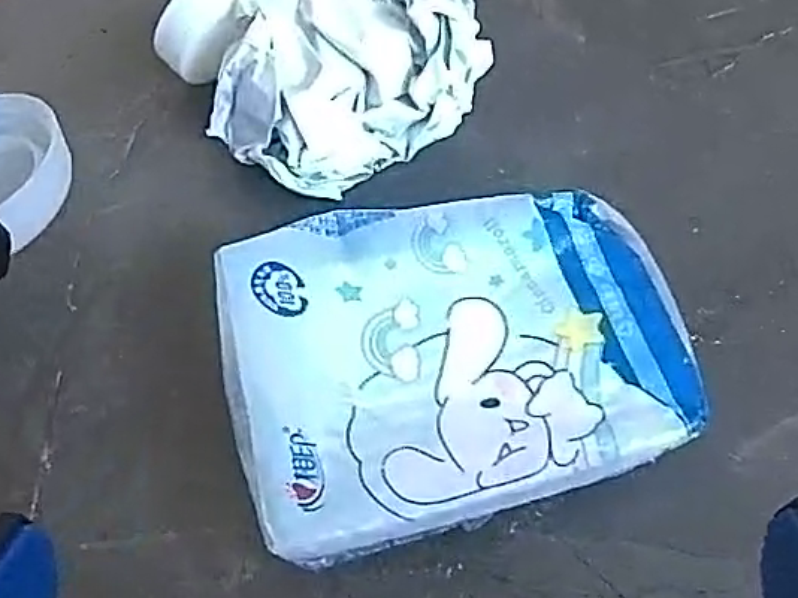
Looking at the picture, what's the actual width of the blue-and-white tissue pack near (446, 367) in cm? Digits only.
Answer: 7.6
